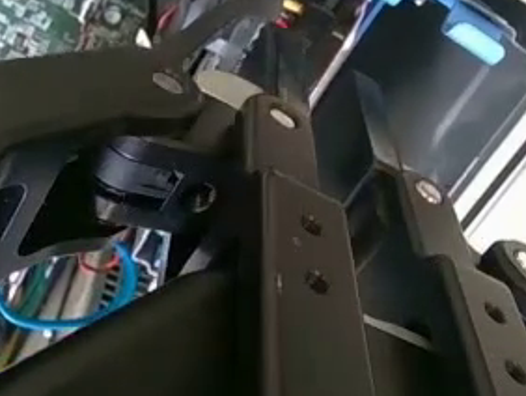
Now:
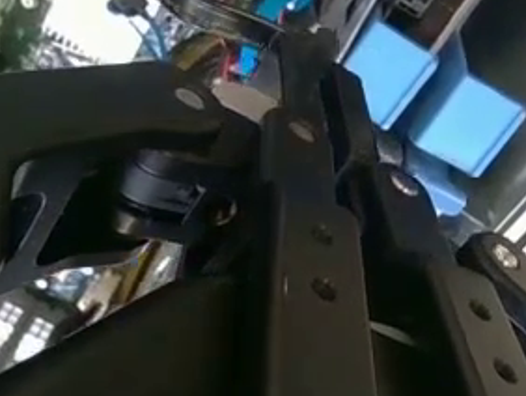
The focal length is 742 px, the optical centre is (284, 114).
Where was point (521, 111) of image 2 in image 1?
hidden
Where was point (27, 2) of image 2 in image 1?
out of view
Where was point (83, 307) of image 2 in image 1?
out of view
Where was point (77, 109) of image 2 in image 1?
on the gripper
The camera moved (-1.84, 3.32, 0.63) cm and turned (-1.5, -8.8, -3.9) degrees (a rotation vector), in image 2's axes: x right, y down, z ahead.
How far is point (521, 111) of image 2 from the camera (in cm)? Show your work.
Same point in image 1: hidden, so can't triangulate
Estimated depth ≈ 20.8 cm
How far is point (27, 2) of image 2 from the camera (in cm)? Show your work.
Same point in image 1: out of view, so can't triangulate
Estimated depth ≈ 35.7 cm
